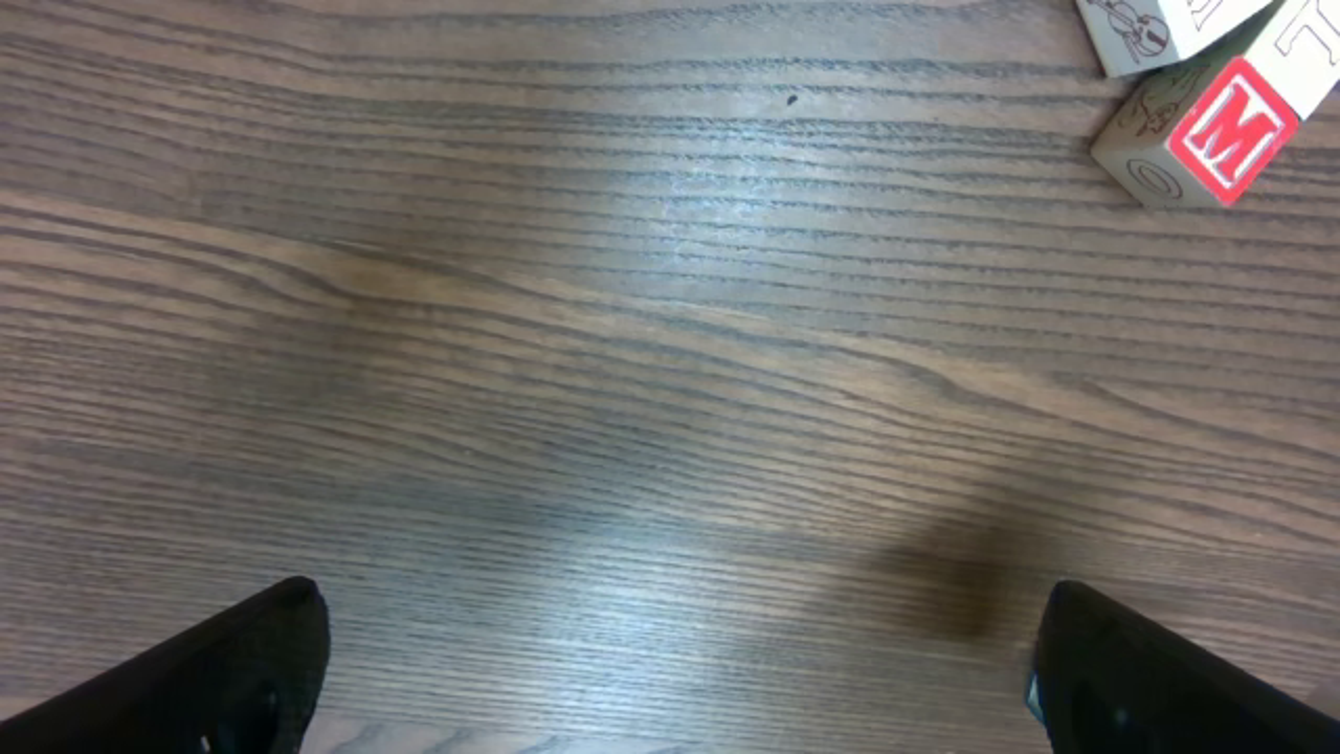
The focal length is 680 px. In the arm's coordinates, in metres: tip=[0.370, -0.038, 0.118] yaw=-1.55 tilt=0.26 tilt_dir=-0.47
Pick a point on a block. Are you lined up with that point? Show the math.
Block: pixel (1146, 32)
Where the gripper would land: (618, 396)
Offset right in the image: about 0.145 m
Offset up in the image: about 0.108 m
Image right, in the arm's axes = (cos(yaw), sin(yaw)) = (cos(-1.55), sin(-1.55)) = (0.021, -1.000)
Image up, in the arm's axes = (-sin(yaw), cos(yaw)) = (1.000, 0.021)
Move = offset right * image right + offset up * image up = 0.145 * (0.021, -1.000) + 0.108 * (1.000, 0.021) = (0.111, -0.143) m
Goal = tip + move = (0.370, -0.038) + (0.111, -0.143) = (0.481, -0.181) m
Distance to move = sqrt(0.111^2 + (-0.143)^2) = 0.181 m
Lined up (within 0.02 m)? 0.181 >= 0.02, so no
